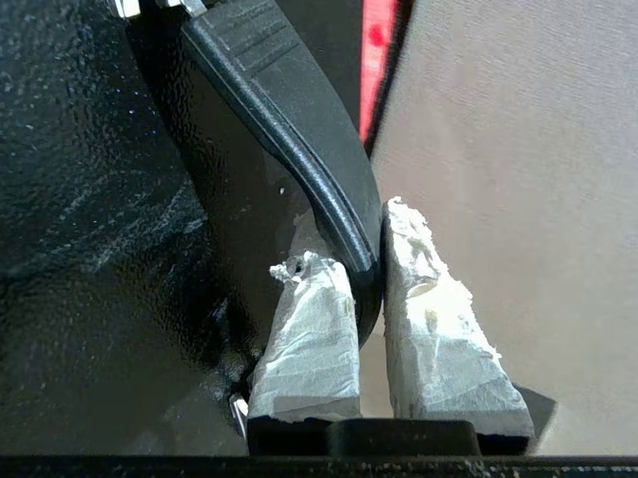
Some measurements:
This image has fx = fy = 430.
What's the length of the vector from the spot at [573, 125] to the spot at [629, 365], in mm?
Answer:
approximately 195 mm
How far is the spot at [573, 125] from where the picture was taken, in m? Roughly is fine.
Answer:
approximately 0.24 m
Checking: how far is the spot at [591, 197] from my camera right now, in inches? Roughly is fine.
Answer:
approximately 10 in
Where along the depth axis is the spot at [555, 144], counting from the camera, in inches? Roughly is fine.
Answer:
approximately 10 in
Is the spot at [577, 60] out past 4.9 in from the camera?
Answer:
yes
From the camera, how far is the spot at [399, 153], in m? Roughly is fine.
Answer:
approximately 0.31 m
